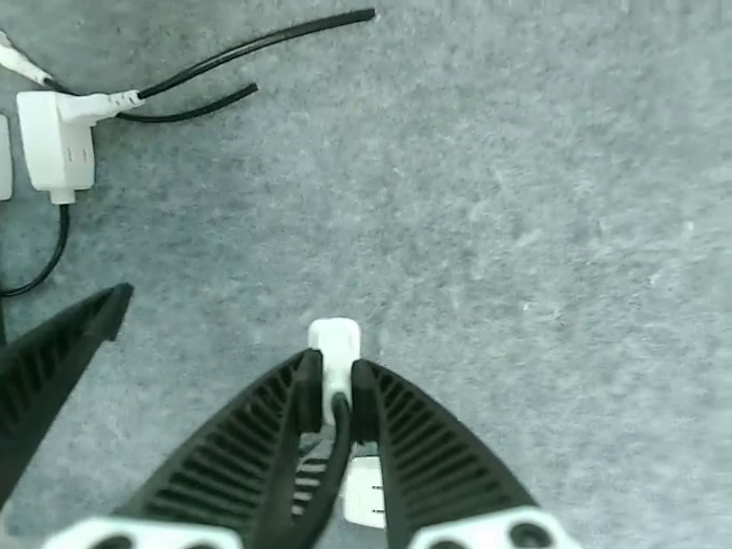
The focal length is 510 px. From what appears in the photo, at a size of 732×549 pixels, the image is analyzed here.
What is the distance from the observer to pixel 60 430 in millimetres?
301

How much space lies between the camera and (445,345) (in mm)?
265

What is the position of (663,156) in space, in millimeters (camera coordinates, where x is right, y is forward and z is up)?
(135, 246, 56)

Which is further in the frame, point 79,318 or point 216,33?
point 216,33

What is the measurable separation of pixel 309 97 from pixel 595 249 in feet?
0.543

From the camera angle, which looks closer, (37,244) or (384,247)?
(384,247)

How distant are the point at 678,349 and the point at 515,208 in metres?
0.102

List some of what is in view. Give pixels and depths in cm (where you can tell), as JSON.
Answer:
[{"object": "socket block", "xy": [52, 142], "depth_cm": 26.6}, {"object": "black cord", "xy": [335, 447]}]

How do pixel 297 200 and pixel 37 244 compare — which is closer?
pixel 297 200

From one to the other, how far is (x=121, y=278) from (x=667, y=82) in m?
0.301

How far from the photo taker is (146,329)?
11.44 inches

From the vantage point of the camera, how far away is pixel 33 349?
0.420ft

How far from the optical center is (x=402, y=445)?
0.098 m

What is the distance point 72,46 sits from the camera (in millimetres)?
297

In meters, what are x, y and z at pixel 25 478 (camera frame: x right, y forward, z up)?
(-0.211, 0.306, -0.121)

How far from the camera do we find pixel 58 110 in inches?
10.41

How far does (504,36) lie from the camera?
25.8cm

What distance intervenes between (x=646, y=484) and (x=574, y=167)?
158mm
